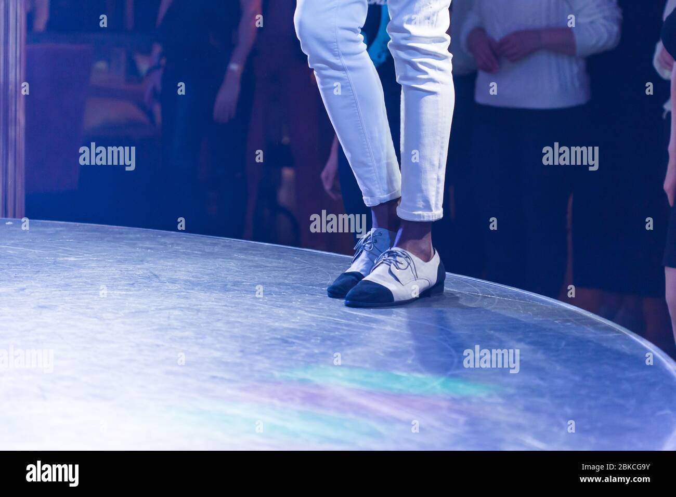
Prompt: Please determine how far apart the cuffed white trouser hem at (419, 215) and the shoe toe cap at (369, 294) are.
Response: 27cm

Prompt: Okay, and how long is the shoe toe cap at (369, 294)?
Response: 11cm

